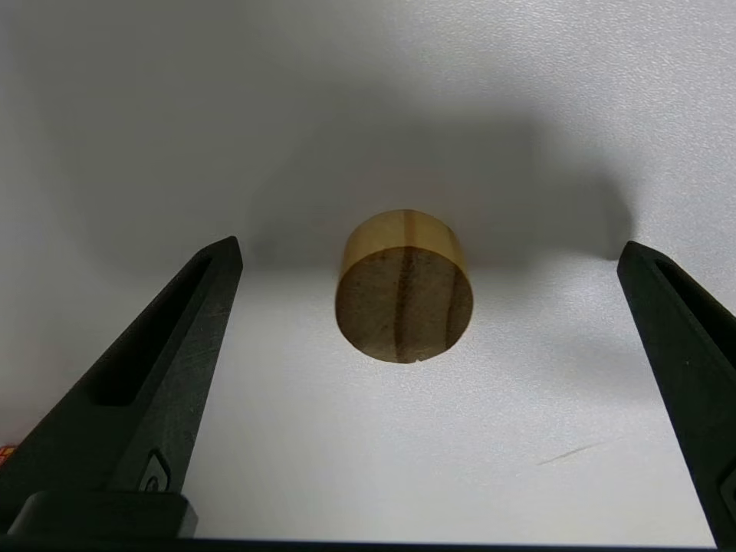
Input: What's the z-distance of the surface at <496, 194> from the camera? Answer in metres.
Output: 0.127 m
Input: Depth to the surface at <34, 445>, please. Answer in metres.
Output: 0.073 m
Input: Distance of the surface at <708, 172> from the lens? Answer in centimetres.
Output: 12.4 cm
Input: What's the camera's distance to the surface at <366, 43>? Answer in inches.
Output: 4.4 in
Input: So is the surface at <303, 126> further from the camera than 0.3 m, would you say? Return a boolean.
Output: false
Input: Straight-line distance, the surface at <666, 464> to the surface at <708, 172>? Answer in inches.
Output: 4.2 in
